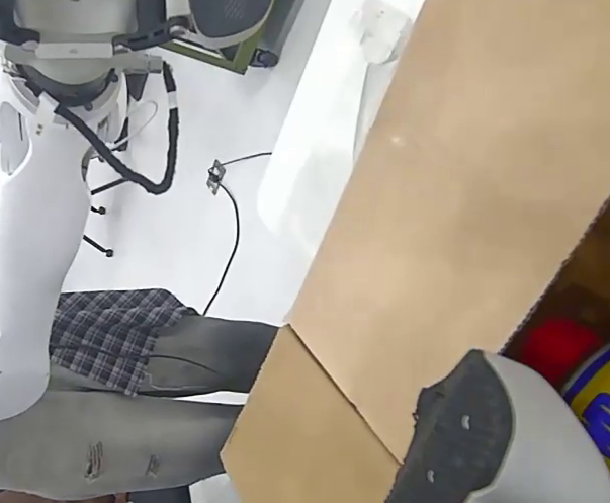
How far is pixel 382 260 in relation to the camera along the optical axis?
0.774 ft

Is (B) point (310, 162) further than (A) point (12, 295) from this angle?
Yes

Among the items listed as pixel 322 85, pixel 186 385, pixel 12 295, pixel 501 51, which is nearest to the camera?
pixel 501 51

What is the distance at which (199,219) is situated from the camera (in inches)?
84.29

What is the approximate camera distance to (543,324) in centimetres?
29.1

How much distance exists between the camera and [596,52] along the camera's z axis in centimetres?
17.2

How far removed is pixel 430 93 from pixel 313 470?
18.5cm

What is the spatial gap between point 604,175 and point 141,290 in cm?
86.5

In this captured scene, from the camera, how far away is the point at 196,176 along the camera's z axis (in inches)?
88.18

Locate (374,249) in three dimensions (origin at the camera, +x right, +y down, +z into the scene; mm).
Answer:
(30, 0, 241)

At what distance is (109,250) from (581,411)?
10.911ft

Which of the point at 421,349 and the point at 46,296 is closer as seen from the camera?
the point at 421,349

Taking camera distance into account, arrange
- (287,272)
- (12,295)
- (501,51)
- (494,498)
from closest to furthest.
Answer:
(494,498), (501,51), (12,295), (287,272)

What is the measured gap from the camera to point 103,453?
72.5 cm

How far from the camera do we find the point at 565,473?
0.259ft

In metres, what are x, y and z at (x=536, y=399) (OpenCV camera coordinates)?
(0.039, 0.025, 0.088)

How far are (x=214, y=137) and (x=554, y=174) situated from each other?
2.07m

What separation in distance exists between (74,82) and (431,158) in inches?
7.59

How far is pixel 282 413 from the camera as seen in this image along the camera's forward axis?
277 mm

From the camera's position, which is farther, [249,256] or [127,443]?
[249,256]

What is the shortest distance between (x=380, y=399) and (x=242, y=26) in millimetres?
173

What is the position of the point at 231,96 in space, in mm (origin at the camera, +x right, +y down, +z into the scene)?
(-318, -620, 2062)

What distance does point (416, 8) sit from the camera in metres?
0.46
